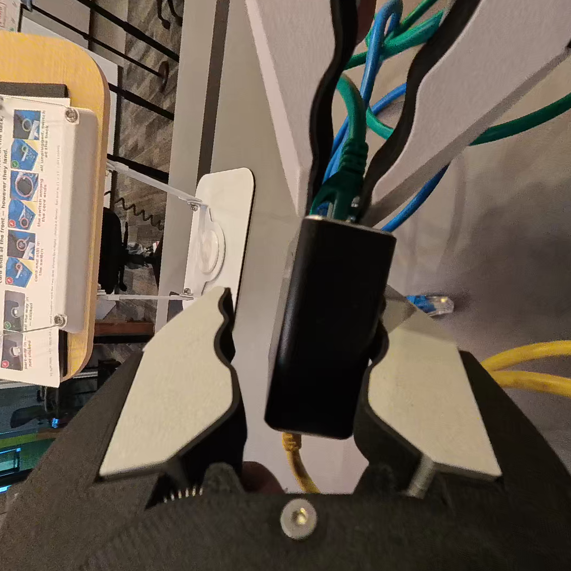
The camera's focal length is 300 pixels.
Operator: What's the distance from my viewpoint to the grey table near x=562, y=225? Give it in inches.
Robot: about 6.0 inches
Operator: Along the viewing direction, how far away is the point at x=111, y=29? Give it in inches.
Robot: about 168.4 inches
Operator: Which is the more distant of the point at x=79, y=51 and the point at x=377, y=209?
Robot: the point at x=79, y=51
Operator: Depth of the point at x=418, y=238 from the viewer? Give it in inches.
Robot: about 8.4 inches
